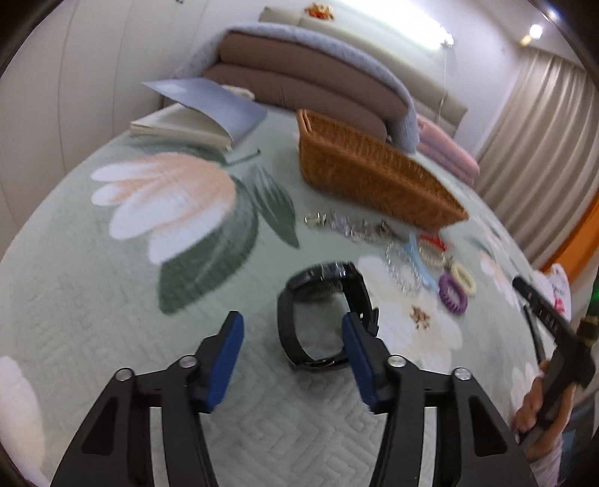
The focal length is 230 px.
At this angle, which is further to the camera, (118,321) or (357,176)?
(357,176)

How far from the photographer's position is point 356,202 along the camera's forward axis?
0.961 ft

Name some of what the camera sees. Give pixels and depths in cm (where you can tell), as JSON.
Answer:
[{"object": "black wristwatch", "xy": [321, 318], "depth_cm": 15.7}, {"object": "purple coil hair tie", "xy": [453, 294]}, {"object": "open book", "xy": [195, 116]}, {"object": "brown wicker basket", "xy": [367, 172], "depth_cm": 23.2}]

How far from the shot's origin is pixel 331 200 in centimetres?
27.4

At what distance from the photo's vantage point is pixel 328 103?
0.577m

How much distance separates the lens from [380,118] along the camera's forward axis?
2.139 ft

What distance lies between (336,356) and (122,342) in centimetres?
12.3

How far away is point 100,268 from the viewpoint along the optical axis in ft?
0.385

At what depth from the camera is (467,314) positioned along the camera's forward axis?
0.735 ft

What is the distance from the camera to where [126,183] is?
0.178m

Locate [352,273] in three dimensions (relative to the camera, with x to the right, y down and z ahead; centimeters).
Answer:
(3.5, 1.0, 13.8)

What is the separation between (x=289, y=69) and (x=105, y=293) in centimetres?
68.7

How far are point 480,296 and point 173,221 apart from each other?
1.339 ft

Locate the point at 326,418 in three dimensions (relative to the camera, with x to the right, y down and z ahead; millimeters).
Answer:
(18, 95, 110)

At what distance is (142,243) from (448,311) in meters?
0.305

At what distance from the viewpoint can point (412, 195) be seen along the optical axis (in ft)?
0.835

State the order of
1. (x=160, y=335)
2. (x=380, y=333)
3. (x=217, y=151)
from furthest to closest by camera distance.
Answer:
(x=217, y=151), (x=380, y=333), (x=160, y=335)

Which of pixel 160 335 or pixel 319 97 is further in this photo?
pixel 319 97
